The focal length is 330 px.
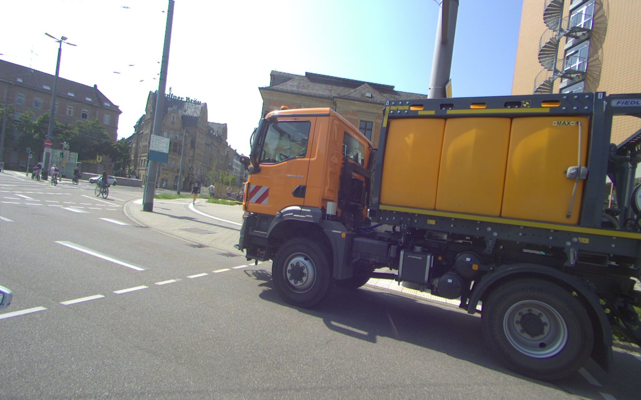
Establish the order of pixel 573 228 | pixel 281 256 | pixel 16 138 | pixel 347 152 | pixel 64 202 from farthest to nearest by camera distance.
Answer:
pixel 16 138
pixel 64 202
pixel 281 256
pixel 347 152
pixel 573 228

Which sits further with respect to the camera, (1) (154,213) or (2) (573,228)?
(1) (154,213)

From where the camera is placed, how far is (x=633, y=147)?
4908 mm

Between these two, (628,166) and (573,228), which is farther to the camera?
(628,166)

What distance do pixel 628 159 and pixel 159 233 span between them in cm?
1153

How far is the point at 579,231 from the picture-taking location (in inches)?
137

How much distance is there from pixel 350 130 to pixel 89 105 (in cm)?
8514

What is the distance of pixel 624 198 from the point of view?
498cm

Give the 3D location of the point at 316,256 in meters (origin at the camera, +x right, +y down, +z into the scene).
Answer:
(-0.07, 0.68, 4.91)

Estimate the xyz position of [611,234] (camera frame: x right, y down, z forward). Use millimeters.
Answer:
(2964, 253, 3370)

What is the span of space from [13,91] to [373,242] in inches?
3344

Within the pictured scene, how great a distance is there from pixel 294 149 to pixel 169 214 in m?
13.6

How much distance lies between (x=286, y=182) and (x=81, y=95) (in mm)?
86059

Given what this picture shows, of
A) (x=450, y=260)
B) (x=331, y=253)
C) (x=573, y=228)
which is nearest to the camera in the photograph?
(x=573, y=228)

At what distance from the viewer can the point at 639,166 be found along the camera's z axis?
4794mm

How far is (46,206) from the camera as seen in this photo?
1342 centimetres

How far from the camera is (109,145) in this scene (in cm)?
6693

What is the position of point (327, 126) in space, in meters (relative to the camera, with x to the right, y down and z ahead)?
(0.08, -1.21, 5.03)

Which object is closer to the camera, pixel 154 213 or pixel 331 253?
pixel 331 253

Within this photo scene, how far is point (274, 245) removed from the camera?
5.24 meters

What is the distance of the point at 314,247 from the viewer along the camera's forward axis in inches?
197

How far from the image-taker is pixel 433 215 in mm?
4158

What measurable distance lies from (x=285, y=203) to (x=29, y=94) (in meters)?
83.6
